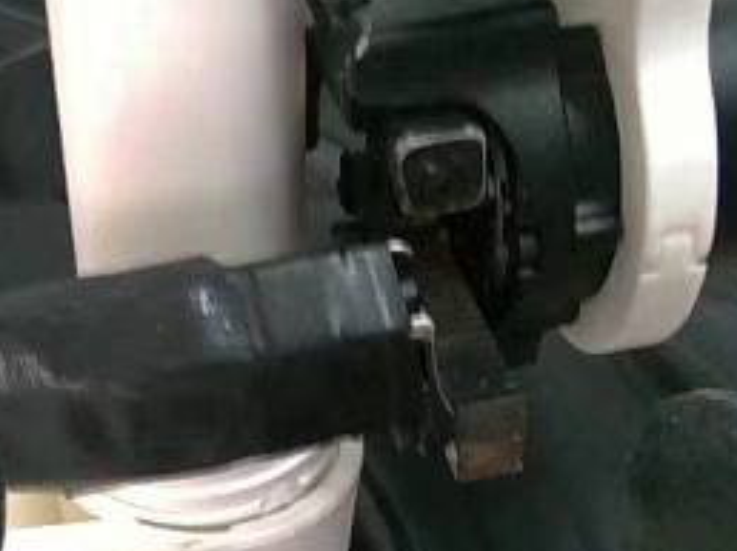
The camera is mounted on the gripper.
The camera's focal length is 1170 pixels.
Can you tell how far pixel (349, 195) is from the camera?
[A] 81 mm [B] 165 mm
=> B
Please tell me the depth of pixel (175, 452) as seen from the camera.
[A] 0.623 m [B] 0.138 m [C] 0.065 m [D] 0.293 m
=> B
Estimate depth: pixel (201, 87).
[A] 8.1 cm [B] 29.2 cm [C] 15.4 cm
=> C
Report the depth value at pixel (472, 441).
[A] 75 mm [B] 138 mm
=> B
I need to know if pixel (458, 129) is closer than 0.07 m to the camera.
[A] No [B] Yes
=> A
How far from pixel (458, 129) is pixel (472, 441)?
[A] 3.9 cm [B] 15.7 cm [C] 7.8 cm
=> A
